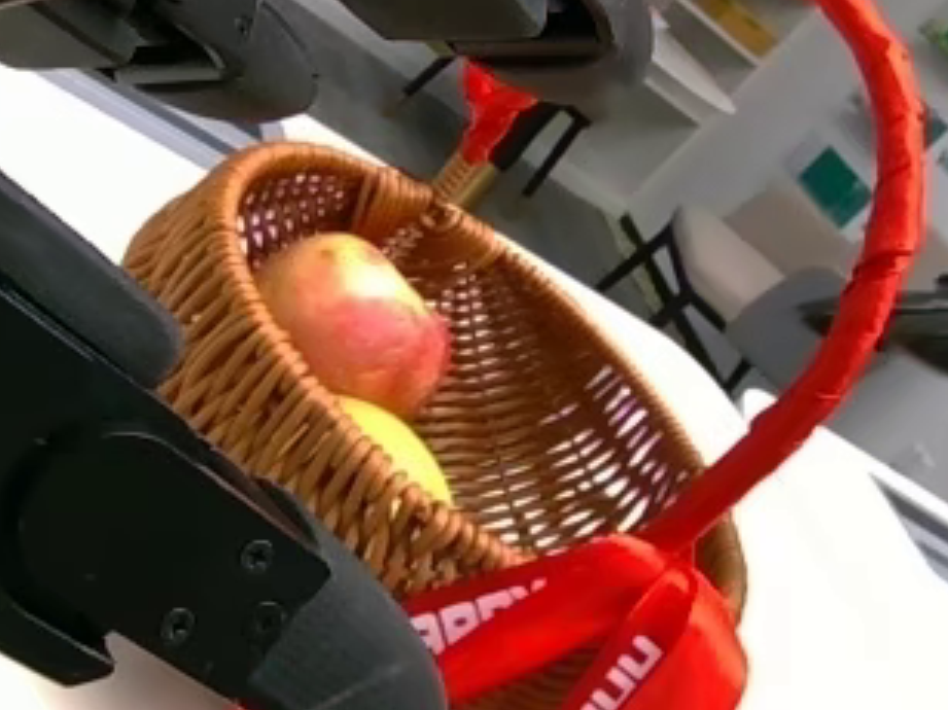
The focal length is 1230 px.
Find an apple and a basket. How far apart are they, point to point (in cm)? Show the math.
Apple: pixel (365, 331), depth ≈ 32.5 cm
Basket: pixel (557, 449), depth ≈ 41.4 cm
Gap across the image ≈ 7.8 cm
Depth gap = 41.4 - 32.5 = 8.9 cm
Straight-line distance = √(gap across the image² + depth gap²) = √(7.8² + 8.9²) = 11.8 cm
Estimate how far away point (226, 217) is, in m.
0.292
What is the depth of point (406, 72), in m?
3.856
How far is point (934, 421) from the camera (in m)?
2.948
